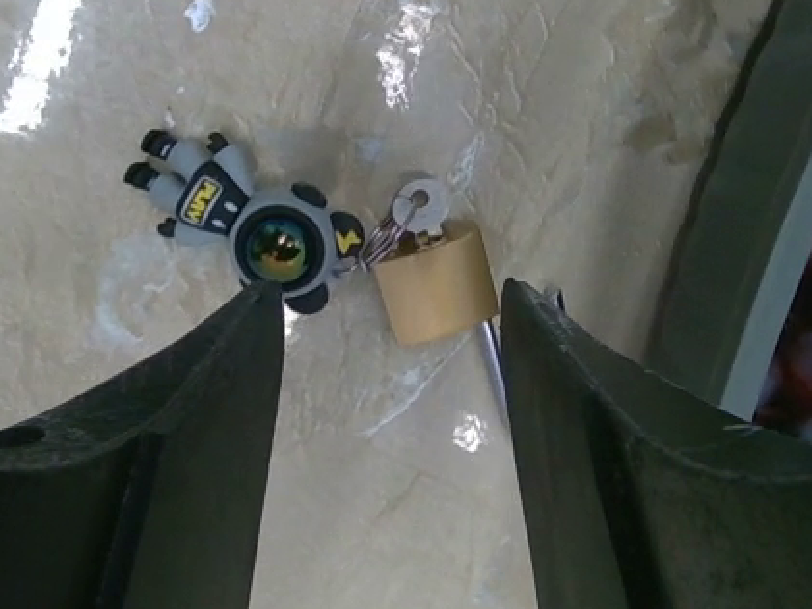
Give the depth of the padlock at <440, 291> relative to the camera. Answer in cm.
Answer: 19.9cm
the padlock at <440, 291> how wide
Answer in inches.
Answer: 1.2in
